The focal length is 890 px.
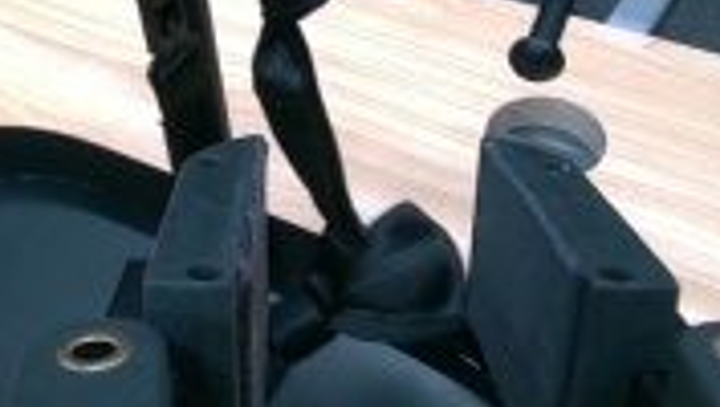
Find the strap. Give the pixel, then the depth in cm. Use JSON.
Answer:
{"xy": [303, 111], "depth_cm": 18.9}

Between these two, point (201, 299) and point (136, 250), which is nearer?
point (201, 299)

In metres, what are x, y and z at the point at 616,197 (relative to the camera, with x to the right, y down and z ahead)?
(0.100, -0.003, 0.357)

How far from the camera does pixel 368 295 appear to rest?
0.23 m

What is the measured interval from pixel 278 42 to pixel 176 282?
0.379 ft

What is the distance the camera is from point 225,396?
76 mm

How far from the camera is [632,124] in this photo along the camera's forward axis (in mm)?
384

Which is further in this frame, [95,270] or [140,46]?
[140,46]

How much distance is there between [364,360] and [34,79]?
8.70 inches

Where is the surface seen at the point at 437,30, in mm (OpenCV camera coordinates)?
(36, -84, 429)

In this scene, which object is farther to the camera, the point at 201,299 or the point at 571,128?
the point at 571,128

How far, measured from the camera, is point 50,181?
36.0 centimetres

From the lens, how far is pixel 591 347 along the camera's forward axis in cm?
7.8

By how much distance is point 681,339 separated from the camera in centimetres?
7.5

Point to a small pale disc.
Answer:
(547, 128)

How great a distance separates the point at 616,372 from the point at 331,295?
154 mm

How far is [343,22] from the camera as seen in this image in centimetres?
43.3

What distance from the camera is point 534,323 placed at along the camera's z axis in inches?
3.40

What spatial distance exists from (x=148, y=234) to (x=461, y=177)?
0.13m
